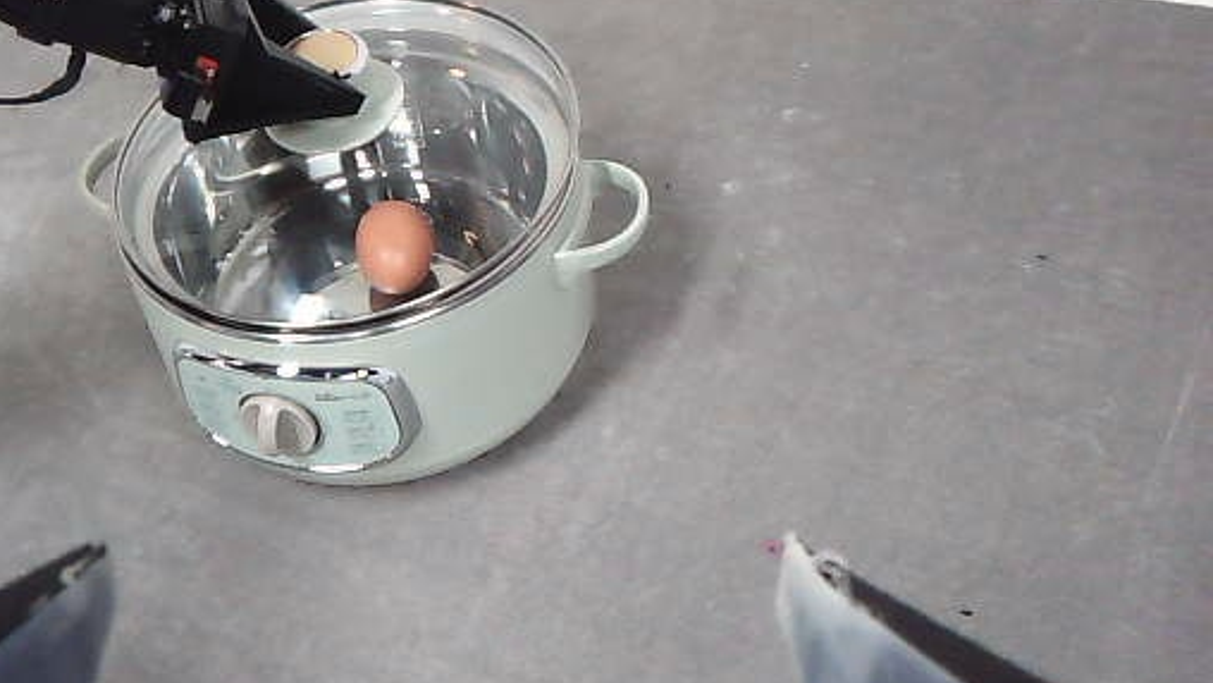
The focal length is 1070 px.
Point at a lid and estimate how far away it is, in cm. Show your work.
Position in the image: (485, 91)
Opposite edges: (114, 208), (576, 120)
Apparent size = √((576 − 114)² + (208 − 120)²) = 470 px
True size ≈ 23.8 cm
Depth = focal length × true size ÷ apparent size = 1070 × 23.8 ÷ 470 = 54.2 cm
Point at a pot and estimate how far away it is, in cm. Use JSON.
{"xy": [473, 395], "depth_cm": 52.2}
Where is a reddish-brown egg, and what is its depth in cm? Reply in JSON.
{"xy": [395, 247], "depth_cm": 58.4}
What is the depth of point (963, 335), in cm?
59.7
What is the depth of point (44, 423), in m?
0.637
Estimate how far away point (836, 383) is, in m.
0.588
